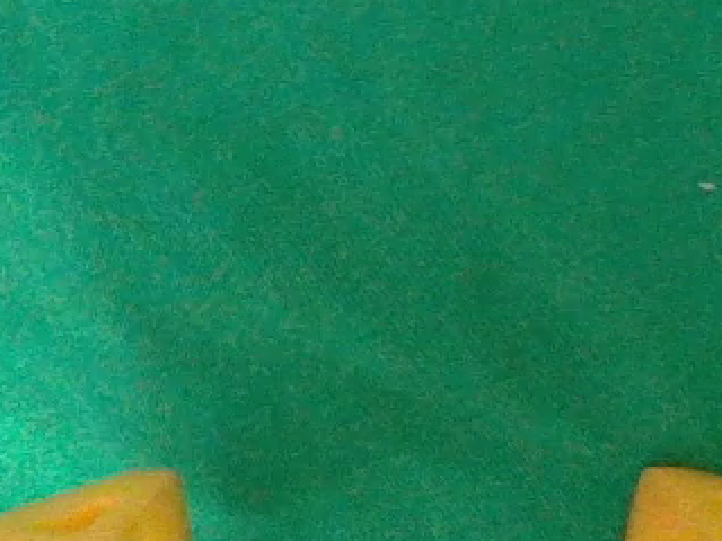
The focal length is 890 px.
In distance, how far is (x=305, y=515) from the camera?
0.350 ft

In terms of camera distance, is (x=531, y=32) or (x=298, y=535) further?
(x=298, y=535)

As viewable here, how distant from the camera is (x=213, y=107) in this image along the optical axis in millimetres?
90

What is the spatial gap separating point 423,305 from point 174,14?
0.127ft

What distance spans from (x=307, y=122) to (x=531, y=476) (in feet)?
0.145

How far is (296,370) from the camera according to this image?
0.100m

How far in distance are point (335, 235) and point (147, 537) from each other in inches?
1.31

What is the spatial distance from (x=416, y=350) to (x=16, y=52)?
0.053 meters

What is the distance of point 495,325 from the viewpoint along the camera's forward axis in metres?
0.091

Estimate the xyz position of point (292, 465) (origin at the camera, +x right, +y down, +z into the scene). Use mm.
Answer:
(-8, 22, 105)

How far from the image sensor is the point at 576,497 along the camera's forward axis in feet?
0.313

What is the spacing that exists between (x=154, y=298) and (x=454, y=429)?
1.43 inches

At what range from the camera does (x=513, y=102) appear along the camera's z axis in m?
0.081

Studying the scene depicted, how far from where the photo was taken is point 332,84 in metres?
0.086

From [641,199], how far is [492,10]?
2.2 cm

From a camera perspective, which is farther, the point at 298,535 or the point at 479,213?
the point at 298,535

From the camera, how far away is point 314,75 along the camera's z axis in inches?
3.37

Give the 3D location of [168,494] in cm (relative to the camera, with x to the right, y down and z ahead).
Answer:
(-1.9, 2.2, 9.0)

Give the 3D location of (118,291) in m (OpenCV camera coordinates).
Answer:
(-0.028, 0.002, 0.103)

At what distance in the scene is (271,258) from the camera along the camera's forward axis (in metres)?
0.095
